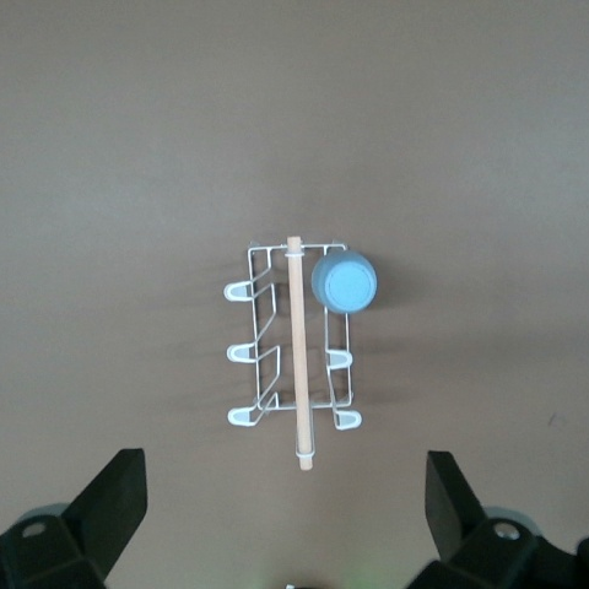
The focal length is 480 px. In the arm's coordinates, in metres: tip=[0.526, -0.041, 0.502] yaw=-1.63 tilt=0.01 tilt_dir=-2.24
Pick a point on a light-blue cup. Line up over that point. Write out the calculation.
Light-blue cup: pixel (342, 275)
Where the gripper would land: (303, 329)
Error right in the image ~ 0.043 m
Error up in the image ~ 0.055 m
Image right, in the arm's axes = (cos(yaw), sin(yaw)) = (cos(-1.63), sin(-1.63)) = (-0.059, -0.998)
Image up, in the arm's axes = (-sin(yaw), cos(yaw)) = (0.998, -0.059)
Move = error right * image right + error up * image up = 0.043 * (-0.059, -0.998) + 0.055 * (0.998, -0.059) = (0.052, -0.046) m
New position = tip + move = (0.526, -0.041) + (0.052, -0.046) = (0.578, -0.087) m
Length of the move = sqrt(0.052**2 + (-0.046)**2) = 0.069 m
Lined up to begin with (within 0.02 m)? 0.069 >= 0.02, so no
